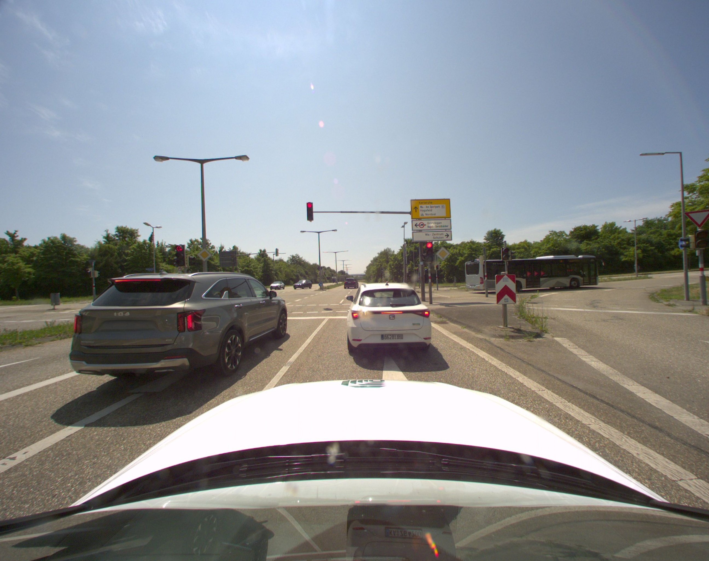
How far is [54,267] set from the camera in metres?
41.1

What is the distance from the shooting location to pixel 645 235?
66.6 metres

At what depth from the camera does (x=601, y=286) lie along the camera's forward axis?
80.0 feet

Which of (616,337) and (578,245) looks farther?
(578,245)

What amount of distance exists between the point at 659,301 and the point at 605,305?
3482mm

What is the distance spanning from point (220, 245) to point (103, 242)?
22.4 m

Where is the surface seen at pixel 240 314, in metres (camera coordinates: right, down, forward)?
(-2.09, 0.61, 4.67)

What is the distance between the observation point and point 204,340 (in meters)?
3.68

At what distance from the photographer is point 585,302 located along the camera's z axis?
14.1m

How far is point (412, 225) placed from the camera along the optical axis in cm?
1693

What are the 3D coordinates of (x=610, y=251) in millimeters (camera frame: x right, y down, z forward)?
(53039, -5654, 55935)

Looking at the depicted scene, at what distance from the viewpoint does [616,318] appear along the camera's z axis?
8761mm

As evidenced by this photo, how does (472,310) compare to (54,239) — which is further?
(54,239)

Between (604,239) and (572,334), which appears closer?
(572,334)

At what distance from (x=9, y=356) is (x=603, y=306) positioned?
1977cm

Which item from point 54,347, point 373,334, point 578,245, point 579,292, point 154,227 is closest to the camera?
point 373,334

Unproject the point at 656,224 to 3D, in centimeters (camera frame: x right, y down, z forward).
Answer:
(7754, -1406, 6934)

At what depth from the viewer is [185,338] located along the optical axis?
3.55 metres

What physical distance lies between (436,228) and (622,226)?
3008 inches

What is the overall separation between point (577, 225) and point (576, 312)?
70.9 m

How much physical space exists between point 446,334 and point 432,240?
11.1 metres

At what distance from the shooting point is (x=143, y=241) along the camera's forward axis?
4746 cm

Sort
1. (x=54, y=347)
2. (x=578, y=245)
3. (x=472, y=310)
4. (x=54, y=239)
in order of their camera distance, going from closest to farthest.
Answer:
(x=54, y=347), (x=472, y=310), (x=54, y=239), (x=578, y=245)
